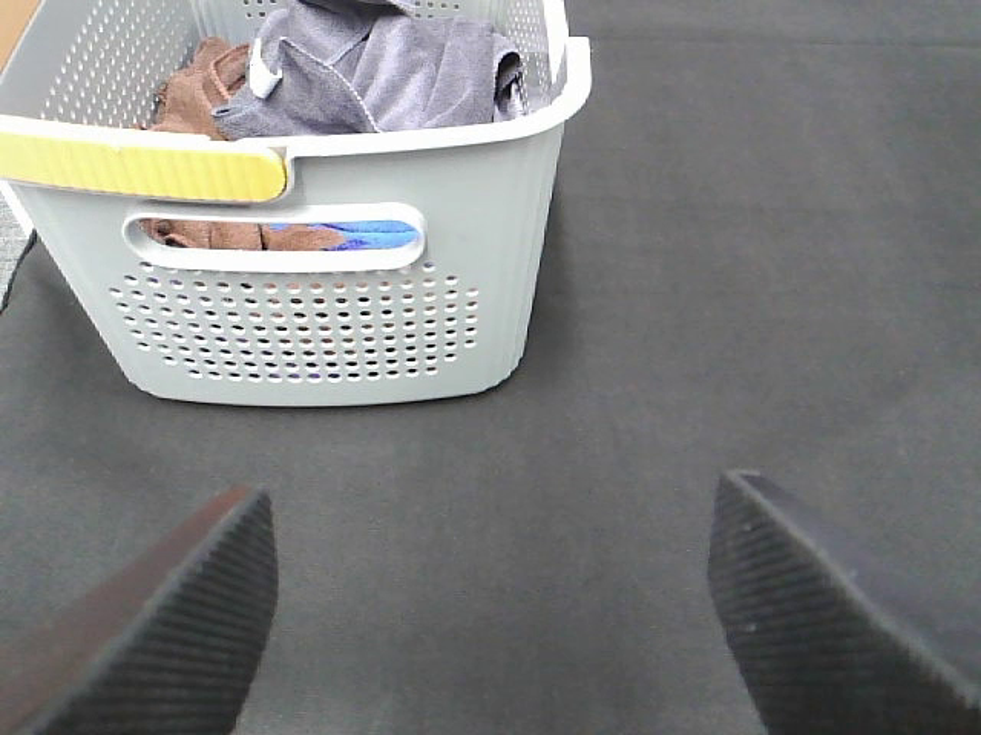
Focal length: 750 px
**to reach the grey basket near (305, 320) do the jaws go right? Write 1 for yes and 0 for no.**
0

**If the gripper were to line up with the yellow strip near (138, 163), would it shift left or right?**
In the photo, the yellow strip near (138, 163) is found to the left of the gripper.

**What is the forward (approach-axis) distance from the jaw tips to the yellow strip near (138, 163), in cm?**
Along the gripper's pointing direction, the yellow strip near (138, 163) lies ahead of the fingertips by 18.4 cm.

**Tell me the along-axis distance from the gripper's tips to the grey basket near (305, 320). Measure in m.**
Depth-wise, along the approach, the grey basket near (305, 320) lies in front of the fingers by 0.248 m.

